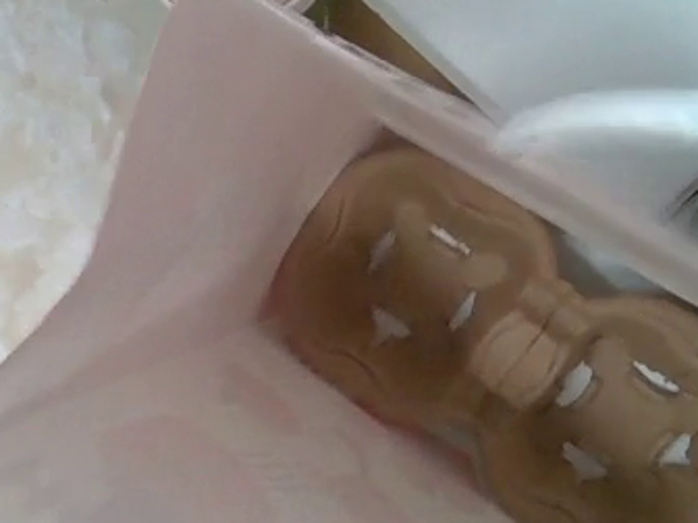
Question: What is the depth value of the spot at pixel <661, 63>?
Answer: Roughly 42.9 cm.

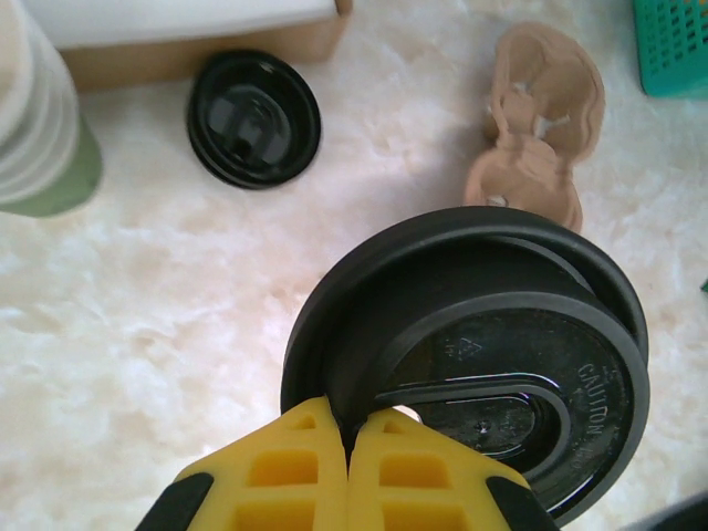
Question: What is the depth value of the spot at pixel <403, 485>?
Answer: Roughly 7.3 cm.

